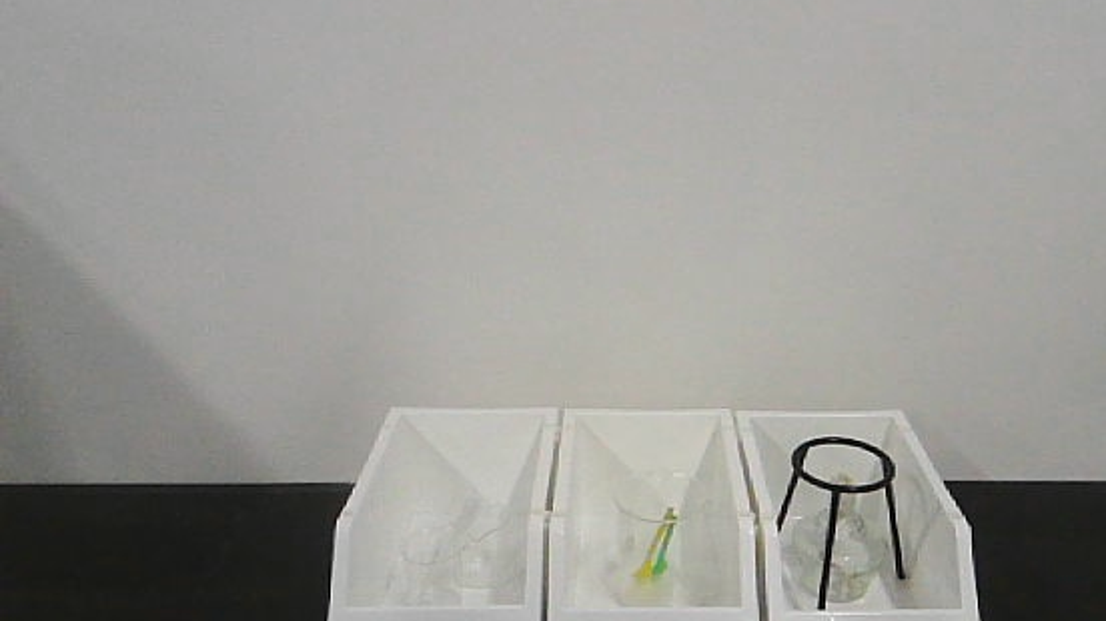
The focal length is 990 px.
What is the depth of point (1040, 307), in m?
0.940
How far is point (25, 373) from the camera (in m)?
0.944
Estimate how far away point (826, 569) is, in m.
0.830
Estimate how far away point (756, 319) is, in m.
0.934
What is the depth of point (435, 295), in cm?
91.9
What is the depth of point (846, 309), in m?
0.927
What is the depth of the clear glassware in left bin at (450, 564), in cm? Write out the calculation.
Edges: (401, 564), (499, 564)
Real size ≈ 8.5 cm
Size in the image = 499 - 401 = 98 px
Distance = focal length * real size / size in the image = 990 * 8.5 / 98 = 85.9 cm
